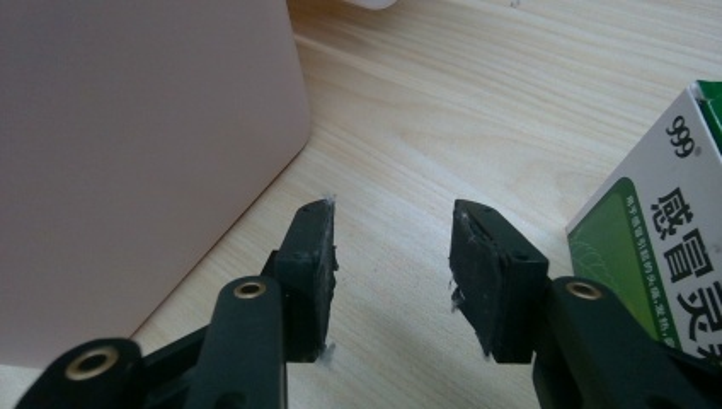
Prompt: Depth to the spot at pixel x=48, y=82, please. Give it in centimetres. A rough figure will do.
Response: Roughly 8 cm from the viewpoint.

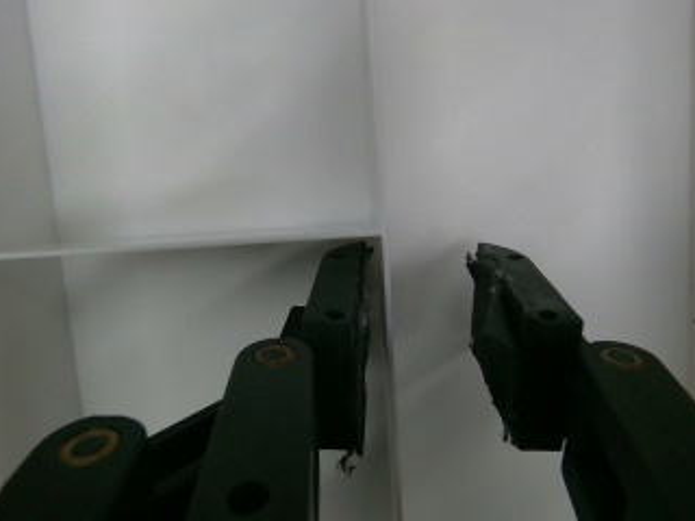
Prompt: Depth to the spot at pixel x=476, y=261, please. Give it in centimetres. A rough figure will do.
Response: Roughly 9 cm from the viewpoint.

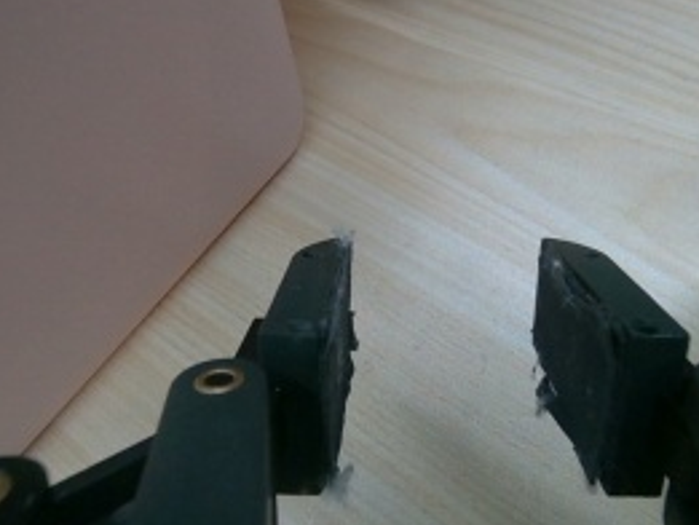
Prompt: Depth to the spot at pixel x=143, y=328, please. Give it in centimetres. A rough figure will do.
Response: Roughly 16 cm from the viewpoint.

